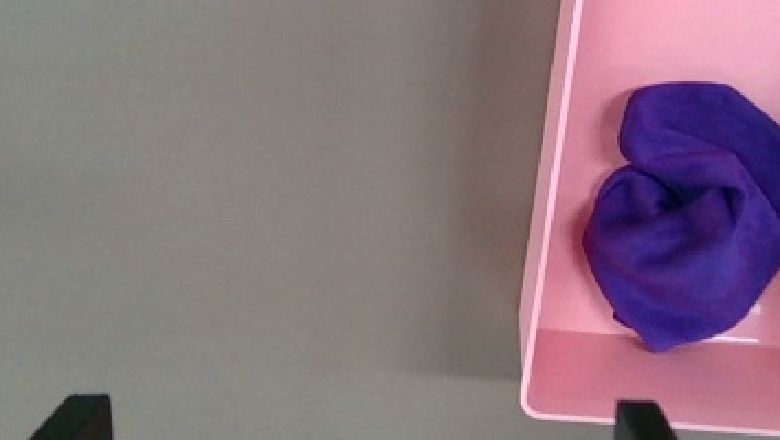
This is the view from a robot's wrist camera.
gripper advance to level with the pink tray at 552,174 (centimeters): 33.3
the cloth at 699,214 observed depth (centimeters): 55.7
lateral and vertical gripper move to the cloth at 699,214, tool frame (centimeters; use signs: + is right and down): (19.2, 5.5)
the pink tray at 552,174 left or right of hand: right
